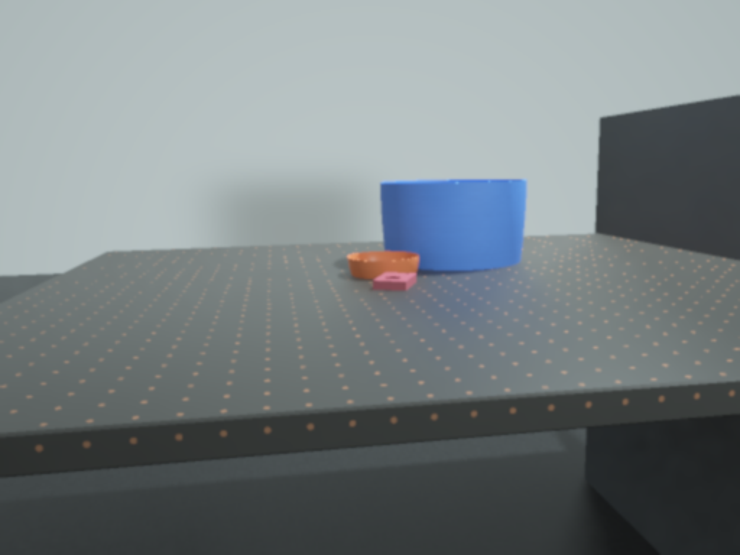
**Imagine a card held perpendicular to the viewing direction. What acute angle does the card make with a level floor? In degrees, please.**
80°.

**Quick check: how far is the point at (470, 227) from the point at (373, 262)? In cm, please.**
17.0 cm.

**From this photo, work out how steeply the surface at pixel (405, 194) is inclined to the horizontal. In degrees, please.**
89°.

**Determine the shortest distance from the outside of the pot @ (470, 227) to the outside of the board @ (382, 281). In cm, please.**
10.8 cm.

